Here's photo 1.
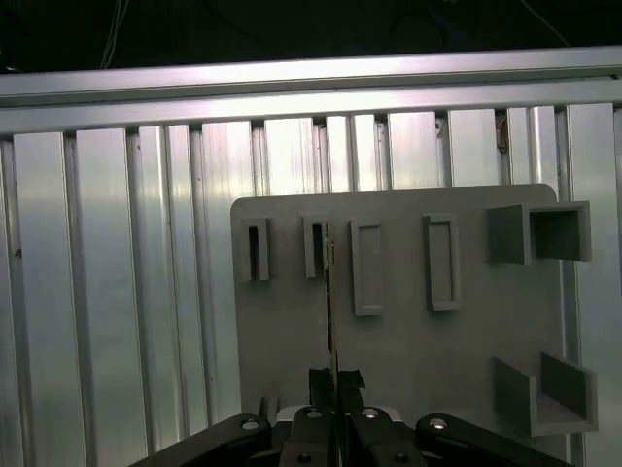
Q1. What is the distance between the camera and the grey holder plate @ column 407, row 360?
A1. 9.5 inches.

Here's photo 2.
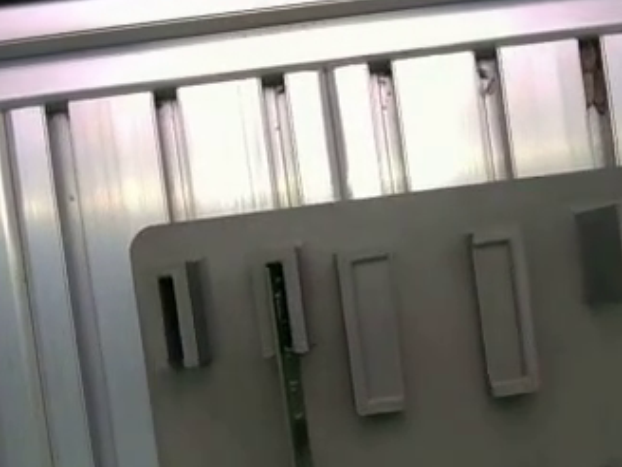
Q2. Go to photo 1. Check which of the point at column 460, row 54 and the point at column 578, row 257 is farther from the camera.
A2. The point at column 460, row 54.

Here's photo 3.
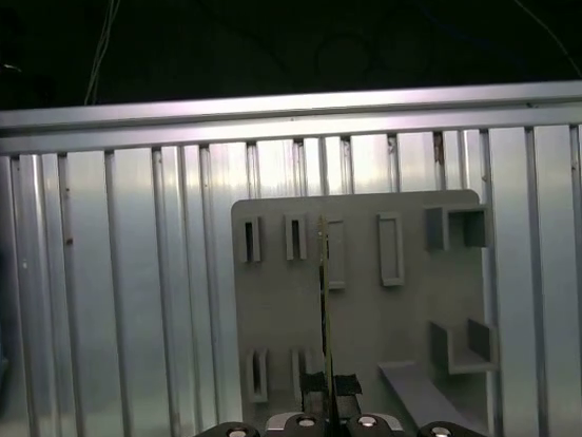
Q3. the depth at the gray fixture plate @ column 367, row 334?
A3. 13.5 inches.

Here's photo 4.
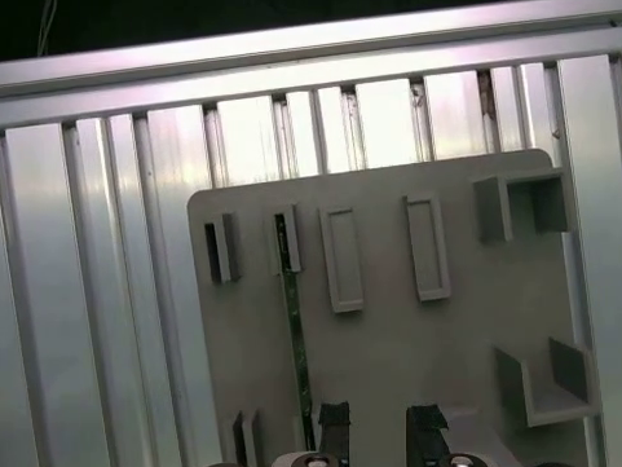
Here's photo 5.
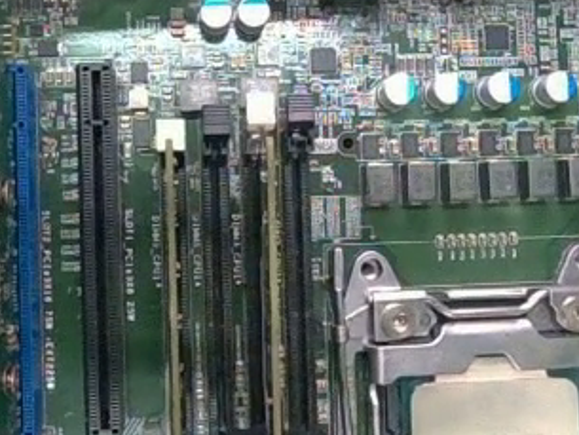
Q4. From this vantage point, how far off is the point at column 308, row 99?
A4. 6.9 inches.

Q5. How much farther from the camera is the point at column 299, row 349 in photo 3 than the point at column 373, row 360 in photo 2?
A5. 3.1 inches.

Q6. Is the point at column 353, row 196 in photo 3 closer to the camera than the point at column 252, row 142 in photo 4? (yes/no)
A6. No.

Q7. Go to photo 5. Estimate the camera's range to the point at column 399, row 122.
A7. 7.7 inches.

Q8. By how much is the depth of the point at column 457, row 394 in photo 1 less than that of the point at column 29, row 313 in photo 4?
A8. 2.3 inches.

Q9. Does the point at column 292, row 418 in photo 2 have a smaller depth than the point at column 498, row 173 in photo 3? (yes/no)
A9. Yes.

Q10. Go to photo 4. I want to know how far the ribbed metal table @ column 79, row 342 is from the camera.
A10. 11.8 inches.

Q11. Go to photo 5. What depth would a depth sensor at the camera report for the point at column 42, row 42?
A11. 7.2 inches.

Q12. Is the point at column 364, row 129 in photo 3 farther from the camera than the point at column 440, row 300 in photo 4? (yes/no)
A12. Yes.

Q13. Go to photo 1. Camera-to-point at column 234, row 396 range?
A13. 9.7 inches.

